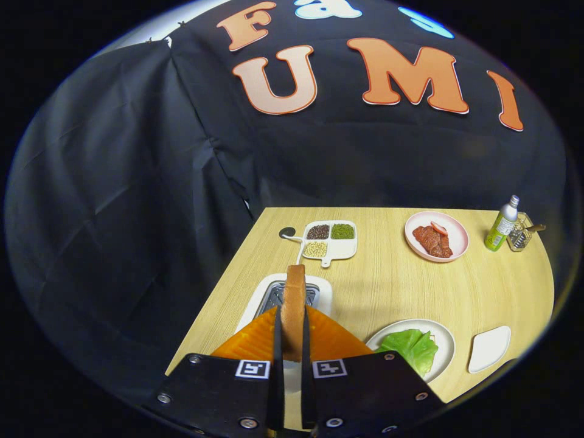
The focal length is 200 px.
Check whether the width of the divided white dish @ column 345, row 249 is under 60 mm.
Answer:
No
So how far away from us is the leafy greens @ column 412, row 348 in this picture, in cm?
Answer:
25.0 cm
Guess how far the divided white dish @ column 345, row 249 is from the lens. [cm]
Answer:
50.8 cm
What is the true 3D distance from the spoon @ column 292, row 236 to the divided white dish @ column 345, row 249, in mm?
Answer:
177 mm
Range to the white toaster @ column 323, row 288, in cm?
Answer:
26.3 cm
